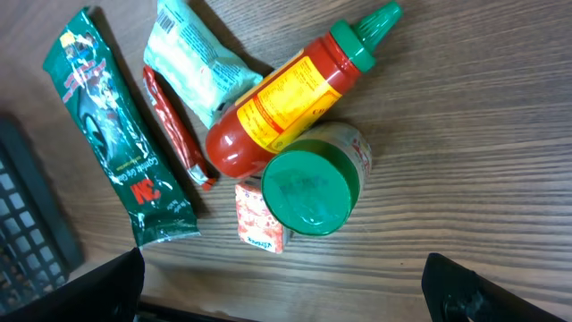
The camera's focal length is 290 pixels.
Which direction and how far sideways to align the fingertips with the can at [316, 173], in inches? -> Right: 0.8 inches.
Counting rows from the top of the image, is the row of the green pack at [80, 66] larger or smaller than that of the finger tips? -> Smaller.
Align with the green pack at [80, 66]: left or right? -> Left.
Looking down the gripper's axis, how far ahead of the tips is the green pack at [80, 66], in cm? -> 29.0 centimetres.
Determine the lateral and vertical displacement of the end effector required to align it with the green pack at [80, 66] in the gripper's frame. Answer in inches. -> Left: 9.7 inches and up: 1.2 inches.
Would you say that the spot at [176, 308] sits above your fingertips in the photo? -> No.
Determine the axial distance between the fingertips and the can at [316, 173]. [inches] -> 3.7 inches.
